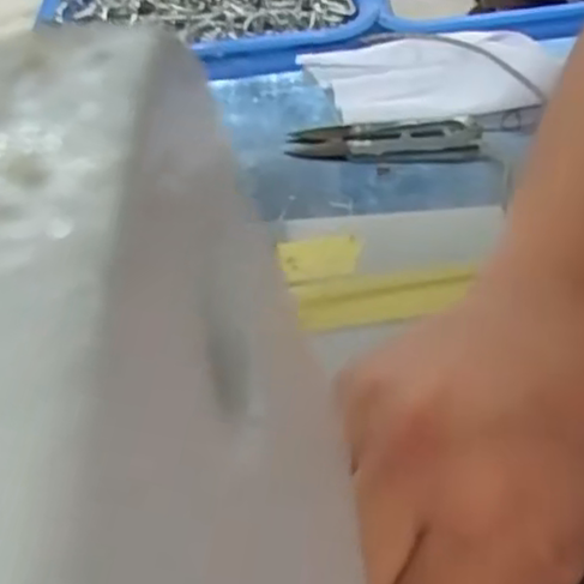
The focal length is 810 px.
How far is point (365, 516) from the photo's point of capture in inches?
8.65

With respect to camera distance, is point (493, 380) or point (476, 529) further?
point (493, 380)

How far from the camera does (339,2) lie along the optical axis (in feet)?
1.681

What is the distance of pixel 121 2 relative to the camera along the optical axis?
0.532m

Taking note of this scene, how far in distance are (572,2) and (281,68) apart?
7.67 inches

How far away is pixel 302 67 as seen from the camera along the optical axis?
47.3cm

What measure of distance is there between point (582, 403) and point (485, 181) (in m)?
0.195

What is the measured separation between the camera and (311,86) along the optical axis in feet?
1.523

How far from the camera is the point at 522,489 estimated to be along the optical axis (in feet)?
0.679

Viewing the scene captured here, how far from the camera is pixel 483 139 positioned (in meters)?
0.414

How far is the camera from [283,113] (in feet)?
1.496

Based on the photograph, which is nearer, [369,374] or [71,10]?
[369,374]

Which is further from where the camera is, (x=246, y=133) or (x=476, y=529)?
(x=246, y=133)

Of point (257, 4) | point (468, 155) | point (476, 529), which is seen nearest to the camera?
point (476, 529)

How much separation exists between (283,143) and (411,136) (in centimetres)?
7.0

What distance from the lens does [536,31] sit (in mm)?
473

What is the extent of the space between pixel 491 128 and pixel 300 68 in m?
0.121

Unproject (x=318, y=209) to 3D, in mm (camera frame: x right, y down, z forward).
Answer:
(14, -42, 405)

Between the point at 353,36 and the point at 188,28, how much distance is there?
113 mm

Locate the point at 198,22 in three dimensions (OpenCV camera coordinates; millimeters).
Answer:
(-62, -179, 523)

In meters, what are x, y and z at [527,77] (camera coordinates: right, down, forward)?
(0.129, -0.118, 0.422)

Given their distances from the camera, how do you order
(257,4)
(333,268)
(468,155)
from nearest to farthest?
(333,268) < (468,155) < (257,4)

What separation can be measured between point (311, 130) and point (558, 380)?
25.0cm
